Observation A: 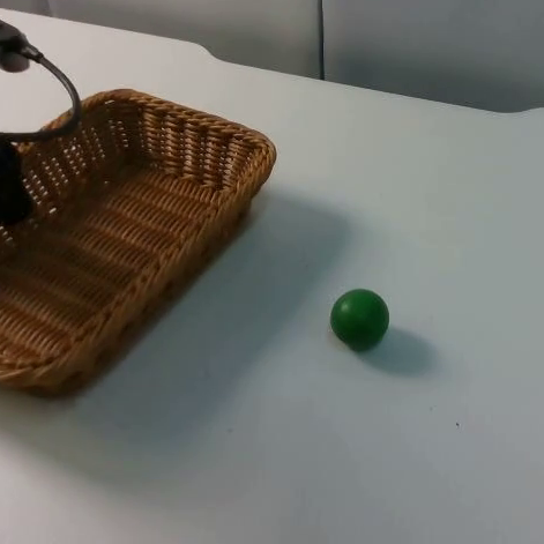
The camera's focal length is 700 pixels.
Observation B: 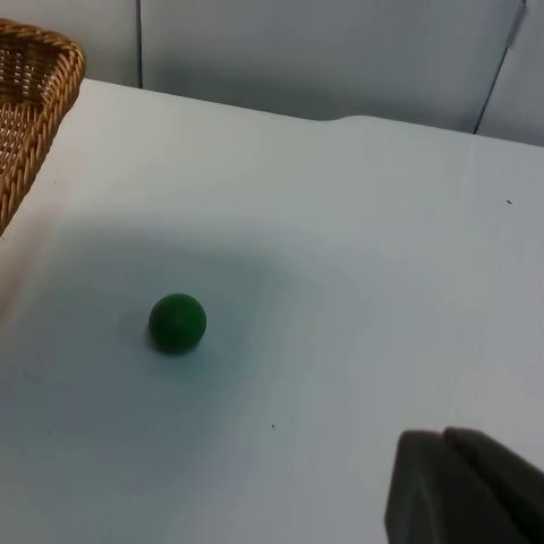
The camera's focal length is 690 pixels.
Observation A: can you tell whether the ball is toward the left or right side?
right
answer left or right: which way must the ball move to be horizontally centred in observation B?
right
